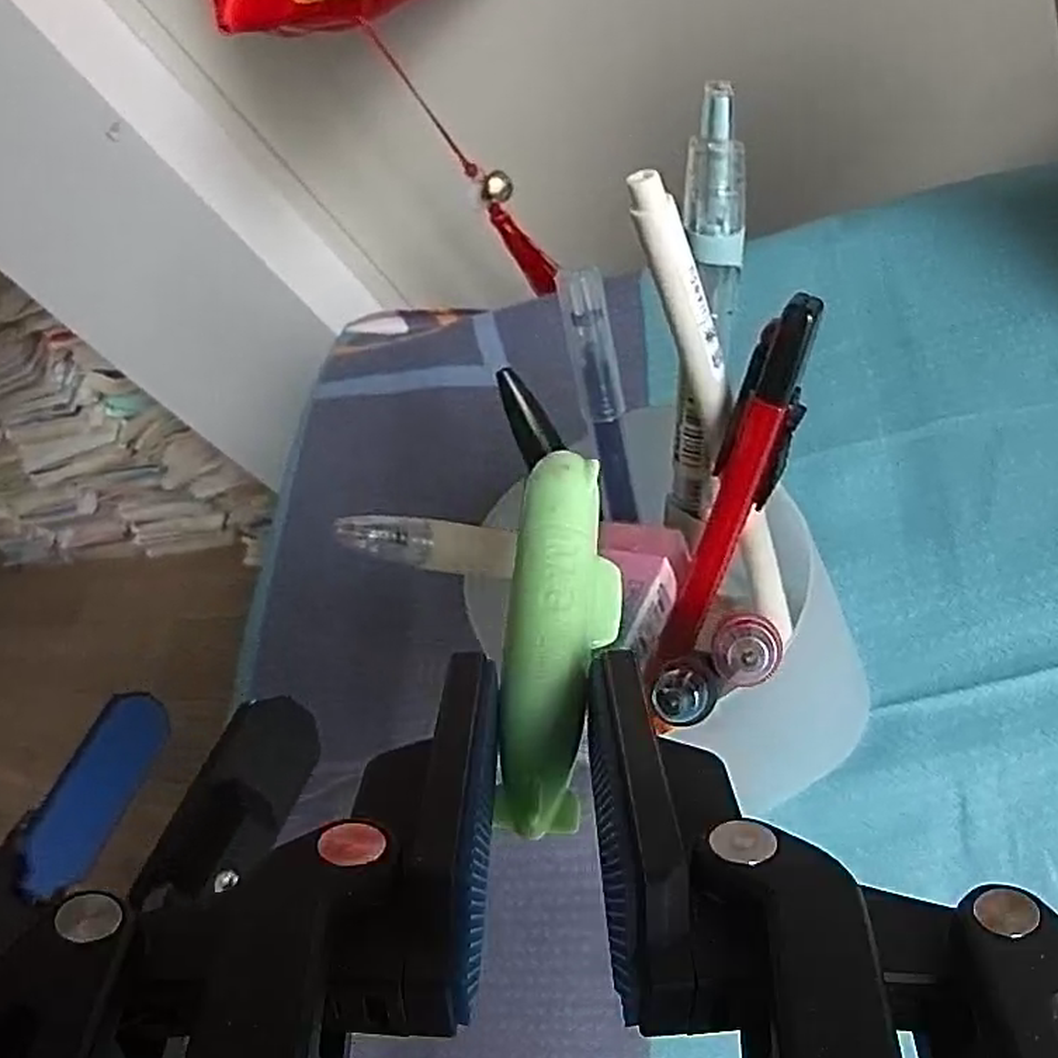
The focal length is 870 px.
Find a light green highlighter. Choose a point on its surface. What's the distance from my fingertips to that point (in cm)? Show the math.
Where the fingertips would meet: at (546, 691), depth ≈ 12.9 cm
Light green highlighter: at (565, 599), depth ≈ 12.8 cm
Forward = object depth - fingertip depth = 12.8 - 12.9 = -0.1 cm
Right of the fingertips ≈ 0.3 cm
Down from the fingertips ≈ -1.5 cm
Straight-line distance = √(forward² + right² + down²) = √((-0.1)² + 0.3² + (-1.5)²) = 1.5 cm
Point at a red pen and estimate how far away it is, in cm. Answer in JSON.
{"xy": [769, 409], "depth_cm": 14.3}
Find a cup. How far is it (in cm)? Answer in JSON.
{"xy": [776, 732], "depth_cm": 17.2}
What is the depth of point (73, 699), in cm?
123.2
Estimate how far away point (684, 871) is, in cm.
7.6
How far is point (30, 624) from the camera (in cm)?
139.5
